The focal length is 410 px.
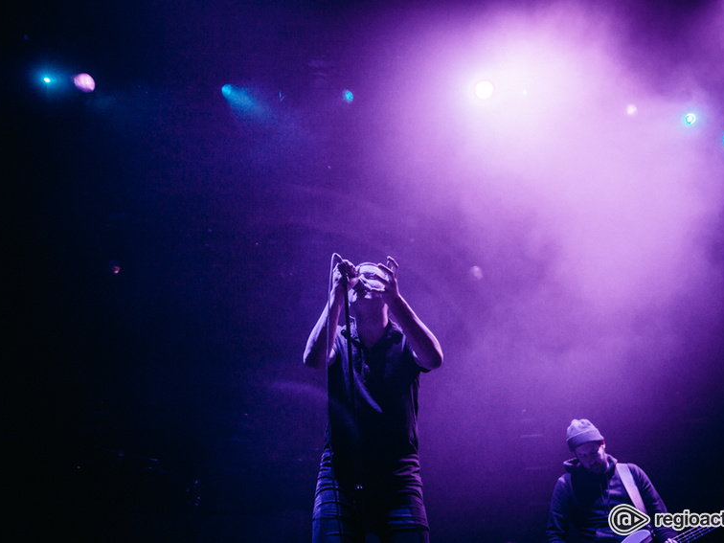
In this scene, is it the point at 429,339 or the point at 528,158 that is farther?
the point at 528,158

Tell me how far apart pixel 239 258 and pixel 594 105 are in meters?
4.58

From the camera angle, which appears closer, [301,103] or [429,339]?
[429,339]

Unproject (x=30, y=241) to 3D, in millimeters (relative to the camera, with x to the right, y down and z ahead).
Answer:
(-3632, -326, 4611)

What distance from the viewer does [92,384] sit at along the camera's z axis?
14.6ft

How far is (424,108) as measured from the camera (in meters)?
4.73

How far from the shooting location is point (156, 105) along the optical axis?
463cm

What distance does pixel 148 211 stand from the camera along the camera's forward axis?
488cm

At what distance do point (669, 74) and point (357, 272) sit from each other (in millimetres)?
4986

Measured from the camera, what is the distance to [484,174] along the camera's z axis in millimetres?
4961

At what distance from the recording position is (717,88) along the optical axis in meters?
4.72

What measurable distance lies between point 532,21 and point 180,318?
509 centimetres

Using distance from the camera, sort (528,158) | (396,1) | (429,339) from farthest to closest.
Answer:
1. (528,158)
2. (396,1)
3. (429,339)

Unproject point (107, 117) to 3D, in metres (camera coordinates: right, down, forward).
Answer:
(-2.82, -1.71, 4.64)

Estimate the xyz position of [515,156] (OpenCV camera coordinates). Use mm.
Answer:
(1885, -1406, 4895)

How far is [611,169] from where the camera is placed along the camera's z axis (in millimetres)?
4927

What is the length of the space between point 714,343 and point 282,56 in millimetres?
6227

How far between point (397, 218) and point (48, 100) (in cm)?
406

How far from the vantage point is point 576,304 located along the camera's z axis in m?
5.14

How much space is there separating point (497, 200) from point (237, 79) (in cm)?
336

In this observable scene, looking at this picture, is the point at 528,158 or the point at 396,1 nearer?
the point at 396,1

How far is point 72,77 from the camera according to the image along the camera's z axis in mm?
4487

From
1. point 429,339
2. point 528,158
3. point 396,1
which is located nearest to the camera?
point 429,339
